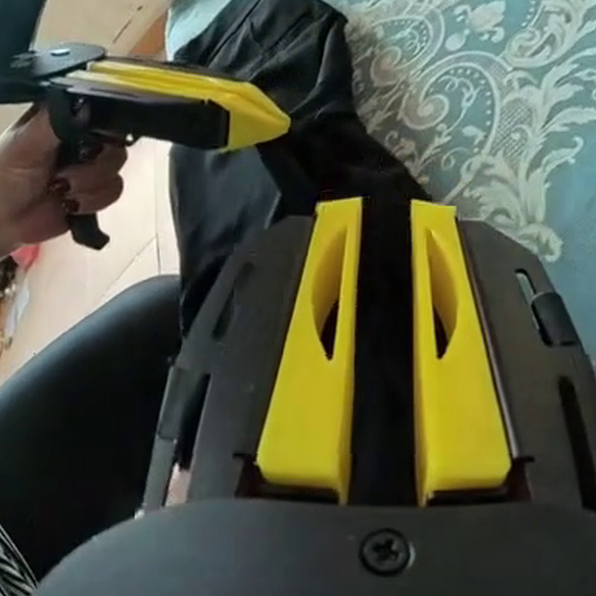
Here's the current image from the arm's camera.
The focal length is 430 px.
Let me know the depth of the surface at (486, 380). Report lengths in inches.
2.8

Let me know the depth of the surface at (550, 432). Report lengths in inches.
2.4

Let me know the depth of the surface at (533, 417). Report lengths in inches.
2.5

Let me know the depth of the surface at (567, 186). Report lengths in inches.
7.5

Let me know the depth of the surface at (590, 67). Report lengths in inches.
7.5

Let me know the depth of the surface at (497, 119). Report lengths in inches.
9.0

